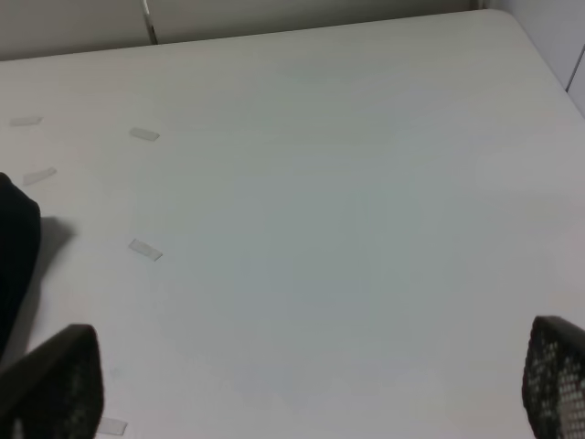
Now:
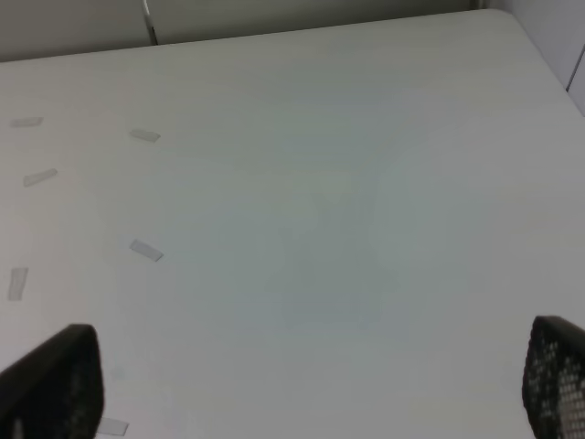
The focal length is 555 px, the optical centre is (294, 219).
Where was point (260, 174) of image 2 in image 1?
[259, 173]
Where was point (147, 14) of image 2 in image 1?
[147, 13]
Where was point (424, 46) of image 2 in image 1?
[424, 45]
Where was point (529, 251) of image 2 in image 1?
[529, 250]
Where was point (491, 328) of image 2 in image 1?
[491, 328]
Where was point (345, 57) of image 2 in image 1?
[345, 56]
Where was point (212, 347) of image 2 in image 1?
[212, 347]
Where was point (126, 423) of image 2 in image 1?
[125, 423]
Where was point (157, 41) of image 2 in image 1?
[157, 40]
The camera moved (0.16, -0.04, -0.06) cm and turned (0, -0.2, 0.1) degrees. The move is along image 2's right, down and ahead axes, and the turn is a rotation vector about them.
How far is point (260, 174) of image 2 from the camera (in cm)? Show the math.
Match in image 1: (259, 173)
Lens distortion: small
Without the rotation = (259, 173) rotated by (0, 0.2, -0.1) degrees = (261, 173)
Disparity in x = 261 - 260 = 1 px, too small to triangulate
Estimated depth ~ 52.6 cm
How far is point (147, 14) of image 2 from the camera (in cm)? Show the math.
Match in image 1: (147, 13)
Lens distortion: small
Without the rotation = (147, 13) rotated by (0, 0.2, -0.1) degrees = (149, 13)
Disparity in x = 149 - 147 = 2 px, too small to triangulate
Estimated depth ~ 67.4 cm
